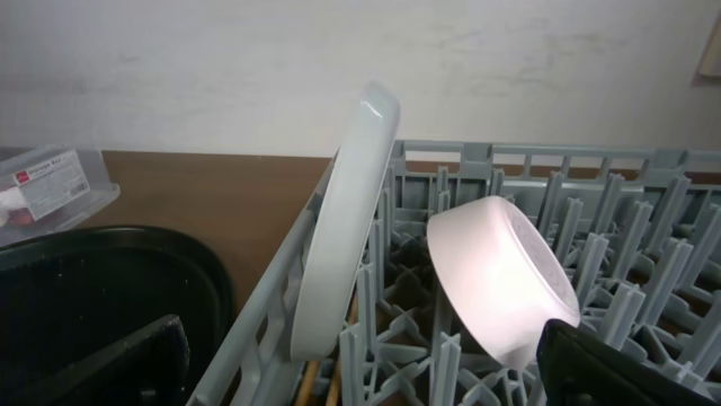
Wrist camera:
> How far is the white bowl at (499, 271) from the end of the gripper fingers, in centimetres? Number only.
14
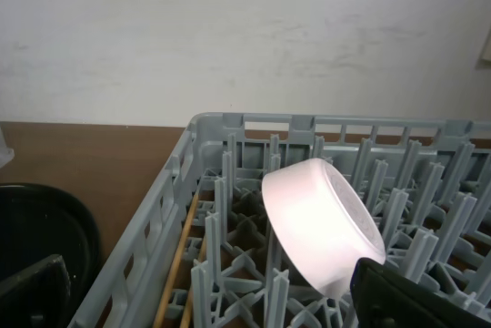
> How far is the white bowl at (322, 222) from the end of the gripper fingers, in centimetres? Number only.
14
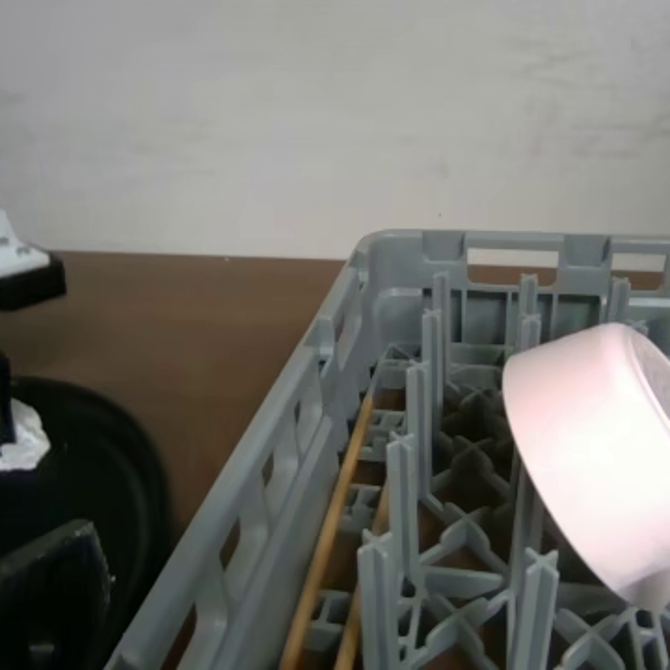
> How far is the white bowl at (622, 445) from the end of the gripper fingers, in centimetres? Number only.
14
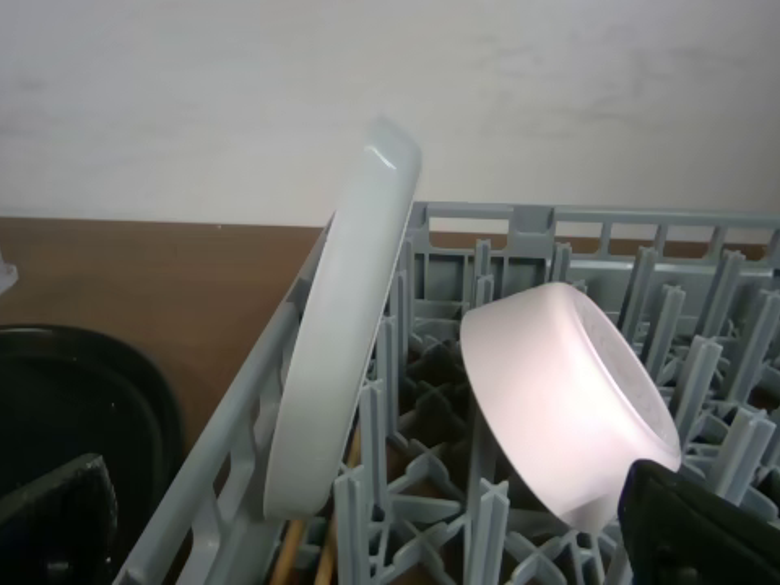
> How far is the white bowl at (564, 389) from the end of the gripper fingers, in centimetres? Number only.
14
